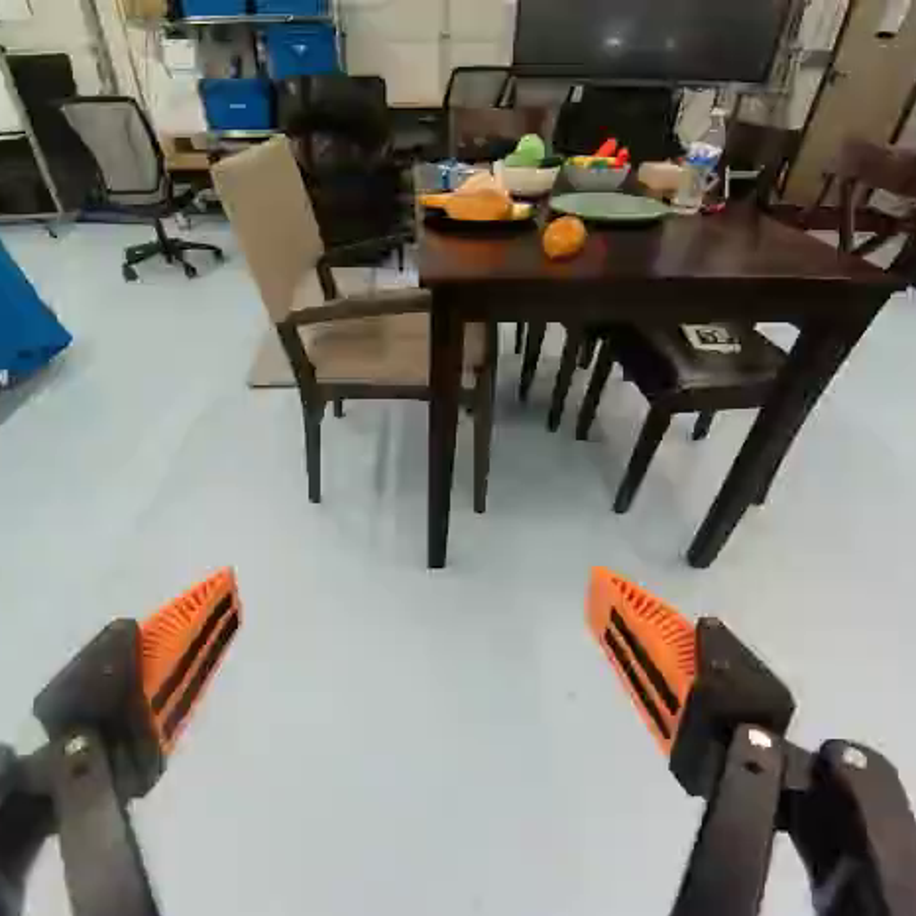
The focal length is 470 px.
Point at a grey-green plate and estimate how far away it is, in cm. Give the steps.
Position in the image: (651, 211)
Opposite edges: (553, 208), (669, 208)
Apparent size = 669 - 553 = 116 px
Actual size ≈ 24.2 cm
Depth = focal length · actual size / apparent size = 470 · 24.2 / 116 = 98.1 cm
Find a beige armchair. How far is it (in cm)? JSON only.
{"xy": [352, 344], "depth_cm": 115.2}
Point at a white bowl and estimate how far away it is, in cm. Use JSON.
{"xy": [523, 181], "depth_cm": 111.3}
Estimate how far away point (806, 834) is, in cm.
10.5
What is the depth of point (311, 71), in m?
3.107
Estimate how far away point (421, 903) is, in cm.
69.4
